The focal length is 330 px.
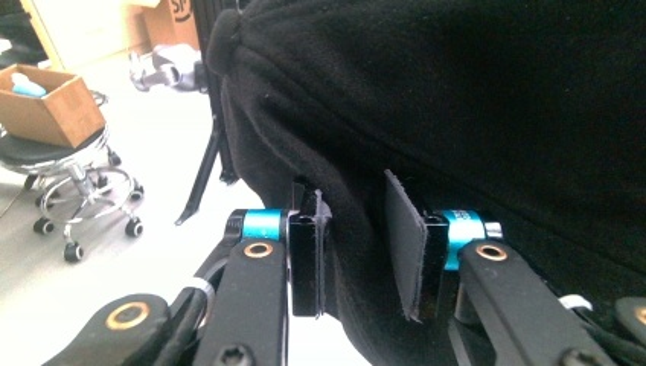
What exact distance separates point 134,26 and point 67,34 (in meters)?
0.529

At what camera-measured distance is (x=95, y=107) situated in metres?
1.082

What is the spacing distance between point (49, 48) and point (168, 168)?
4.520 feet

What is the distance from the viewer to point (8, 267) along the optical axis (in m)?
1.178

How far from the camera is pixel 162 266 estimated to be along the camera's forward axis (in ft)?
3.973

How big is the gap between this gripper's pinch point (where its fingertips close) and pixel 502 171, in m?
0.057

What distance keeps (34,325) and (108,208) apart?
0.452 meters

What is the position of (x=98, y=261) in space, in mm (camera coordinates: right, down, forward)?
(-831, 290, 1212)

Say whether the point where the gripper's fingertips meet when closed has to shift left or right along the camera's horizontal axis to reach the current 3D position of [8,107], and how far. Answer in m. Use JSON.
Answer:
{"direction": "left", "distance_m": 0.946}

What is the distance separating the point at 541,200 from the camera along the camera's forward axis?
11.6 centimetres

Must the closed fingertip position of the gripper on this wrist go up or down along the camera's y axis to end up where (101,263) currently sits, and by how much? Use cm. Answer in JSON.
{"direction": "down", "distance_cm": 28.7}

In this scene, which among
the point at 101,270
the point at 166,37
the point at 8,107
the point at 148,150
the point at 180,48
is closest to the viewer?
the point at 8,107

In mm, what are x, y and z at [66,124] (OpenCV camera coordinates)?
(-789, -180, 1007)

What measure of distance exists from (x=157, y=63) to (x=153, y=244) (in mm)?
1424

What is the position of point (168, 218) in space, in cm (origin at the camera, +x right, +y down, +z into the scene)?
(-65.5, 15.1, 139.5)

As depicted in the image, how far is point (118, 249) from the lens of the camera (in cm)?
125.9

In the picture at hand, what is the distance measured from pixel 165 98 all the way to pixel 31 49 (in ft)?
2.827

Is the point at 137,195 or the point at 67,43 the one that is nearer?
the point at 137,195

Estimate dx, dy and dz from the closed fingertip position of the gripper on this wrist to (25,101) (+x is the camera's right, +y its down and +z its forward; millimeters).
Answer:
(-869, -243, 833)

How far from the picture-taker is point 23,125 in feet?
3.365

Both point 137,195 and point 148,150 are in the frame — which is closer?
point 137,195

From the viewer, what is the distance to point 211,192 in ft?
5.029

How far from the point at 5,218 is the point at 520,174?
1.846 metres

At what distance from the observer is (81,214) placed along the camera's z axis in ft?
4.176

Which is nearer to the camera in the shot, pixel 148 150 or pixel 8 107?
pixel 8 107

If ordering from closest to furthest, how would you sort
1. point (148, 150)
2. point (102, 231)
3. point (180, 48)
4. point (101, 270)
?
point (101, 270) < point (102, 231) < point (148, 150) < point (180, 48)

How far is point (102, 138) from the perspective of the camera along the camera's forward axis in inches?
43.90
